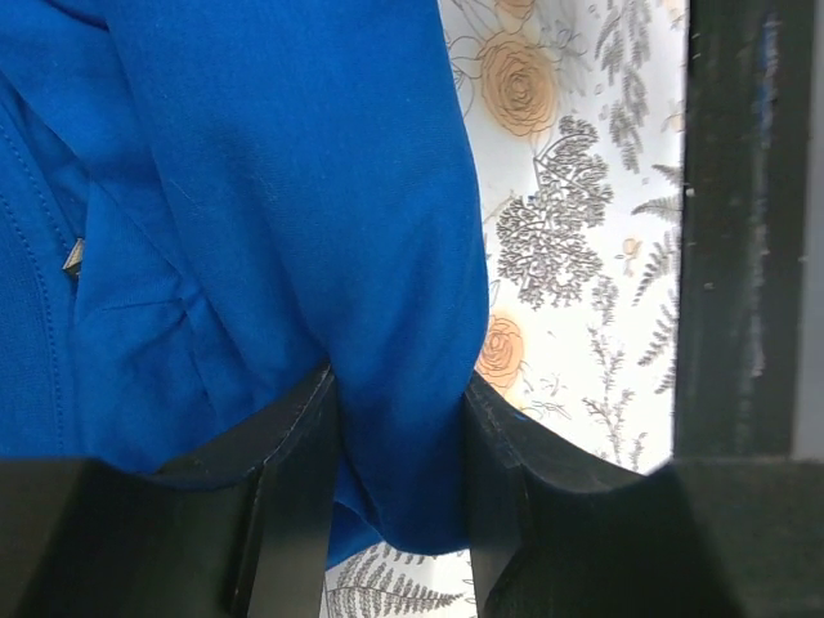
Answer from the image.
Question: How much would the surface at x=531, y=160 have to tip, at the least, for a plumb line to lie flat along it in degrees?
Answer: 90

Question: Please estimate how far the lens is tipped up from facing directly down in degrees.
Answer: 30

